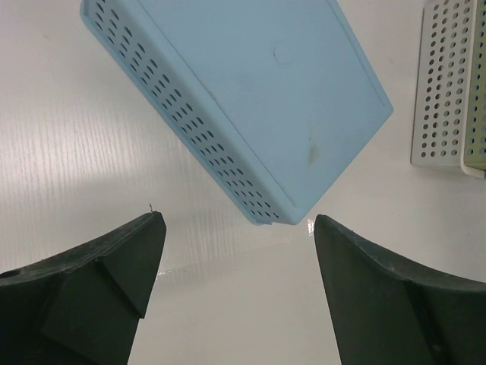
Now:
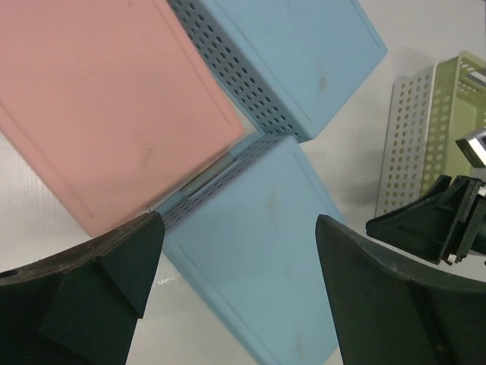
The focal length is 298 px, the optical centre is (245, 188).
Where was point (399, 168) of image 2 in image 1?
[433, 134]
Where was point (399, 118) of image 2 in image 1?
[430, 80]
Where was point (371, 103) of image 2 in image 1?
[400, 64]
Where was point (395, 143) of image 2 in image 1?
[427, 107]
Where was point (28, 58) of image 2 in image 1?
out of view
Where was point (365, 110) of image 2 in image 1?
[395, 72]
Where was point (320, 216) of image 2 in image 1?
on the gripper
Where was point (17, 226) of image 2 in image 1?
[15, 207]
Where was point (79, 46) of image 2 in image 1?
out of view
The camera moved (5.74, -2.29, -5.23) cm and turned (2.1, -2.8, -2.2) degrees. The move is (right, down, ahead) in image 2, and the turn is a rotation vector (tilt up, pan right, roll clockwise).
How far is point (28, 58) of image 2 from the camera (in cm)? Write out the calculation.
Same point in image 1: out of view, so can't triangulate
Depth ~ 25.9 cm
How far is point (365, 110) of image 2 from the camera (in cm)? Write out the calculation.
Same point in image 1: (395, 72)
Lens distortion: small
With the camera's turn undone = (395, 72) rotated by (-2.1, 2.8, 2.2) degrees = (416, 88)
Parallax in x = 416 - 365 = 51 px
Pixels from centre = 416 - 245 = 171 px
Depth = (focal length * move right - pixels from centre * move ahead) / parallax = (298 * 5.74 - 171 * (-5.23)) / 51 = (1710.52 - (-894.33)) / 51 = 2604.85 / 51 = 51.1 cm
